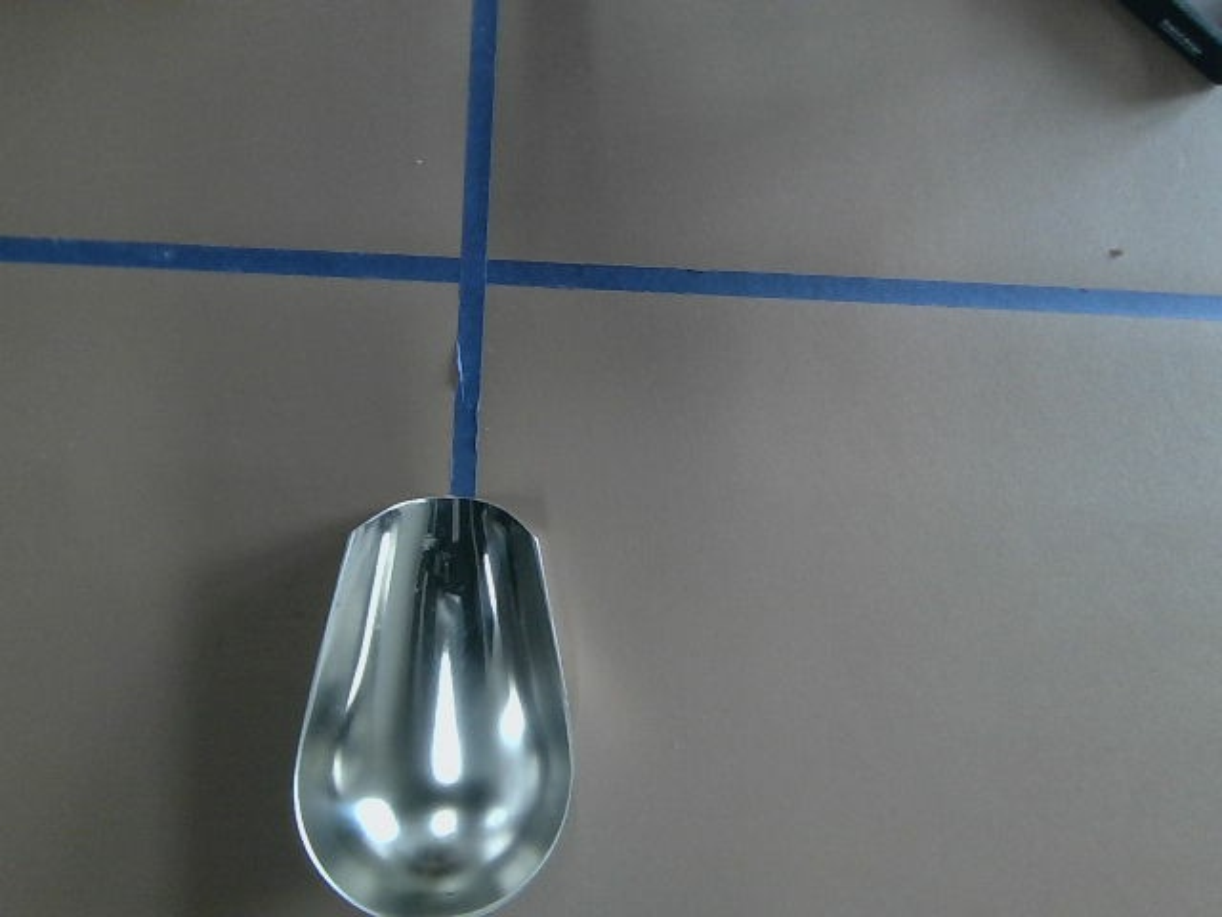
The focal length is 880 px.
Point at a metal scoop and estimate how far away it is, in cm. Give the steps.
Location: (434, 763)
Opposite edges: (308, 706), (566, 706)
Size in the image = 566 - 308 = 258 px
Real size ≈ 9.3 cm
Depth = focal length * real size / size in the image = 880 * 9.3 / 258 = 31.7 cm
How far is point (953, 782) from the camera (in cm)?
35.9
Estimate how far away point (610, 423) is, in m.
0.35
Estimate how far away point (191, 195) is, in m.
0.34
